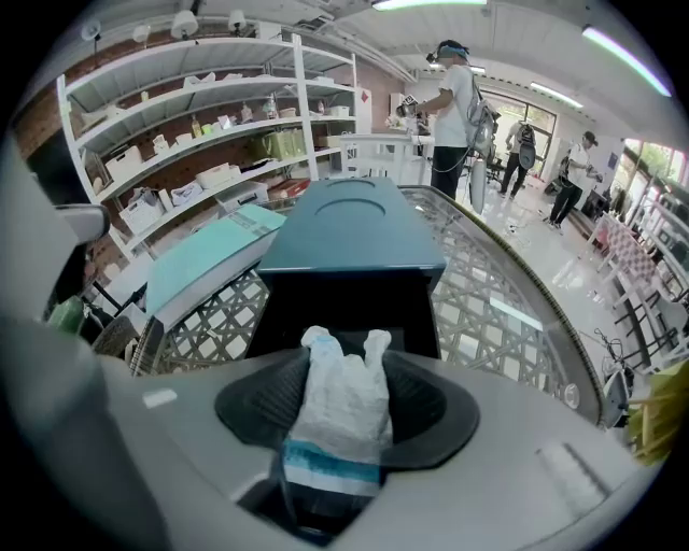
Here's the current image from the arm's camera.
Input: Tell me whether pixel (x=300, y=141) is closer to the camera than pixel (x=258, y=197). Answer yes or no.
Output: No
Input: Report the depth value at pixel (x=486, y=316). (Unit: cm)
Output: 15.7
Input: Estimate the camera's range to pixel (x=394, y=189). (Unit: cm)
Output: 21.9
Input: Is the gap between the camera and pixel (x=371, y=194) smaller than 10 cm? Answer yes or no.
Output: No
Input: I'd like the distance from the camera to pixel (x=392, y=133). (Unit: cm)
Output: 106.7
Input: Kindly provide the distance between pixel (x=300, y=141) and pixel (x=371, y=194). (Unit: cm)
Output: 185.1
